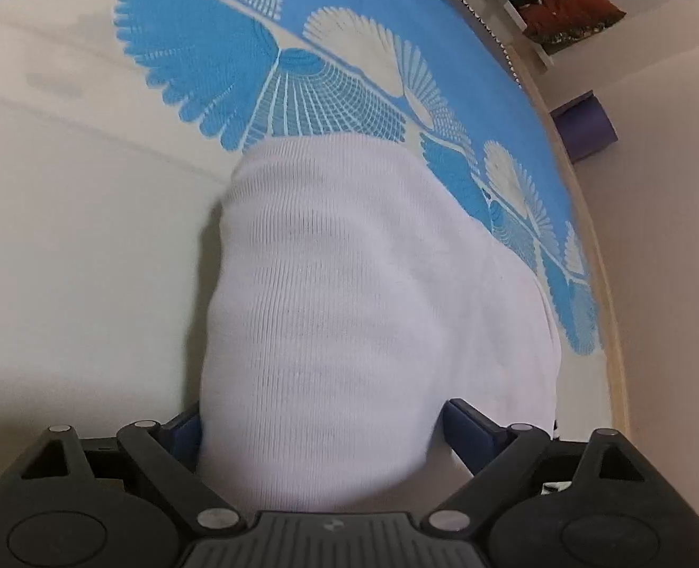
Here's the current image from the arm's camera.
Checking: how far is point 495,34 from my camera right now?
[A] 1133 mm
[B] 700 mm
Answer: A
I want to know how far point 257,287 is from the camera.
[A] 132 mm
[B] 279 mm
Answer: A
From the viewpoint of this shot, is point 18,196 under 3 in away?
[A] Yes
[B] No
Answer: B
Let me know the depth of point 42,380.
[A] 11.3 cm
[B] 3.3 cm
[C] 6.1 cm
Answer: A
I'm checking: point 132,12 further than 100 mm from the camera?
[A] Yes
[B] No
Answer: A
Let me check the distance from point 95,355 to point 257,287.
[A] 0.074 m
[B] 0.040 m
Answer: A
